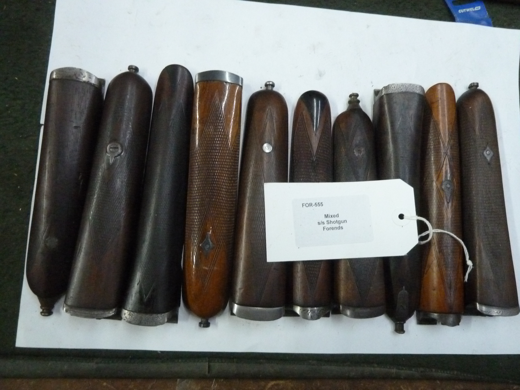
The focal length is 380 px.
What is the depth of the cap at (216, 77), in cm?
30.5
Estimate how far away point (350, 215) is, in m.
0.290
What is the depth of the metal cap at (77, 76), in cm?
29.5
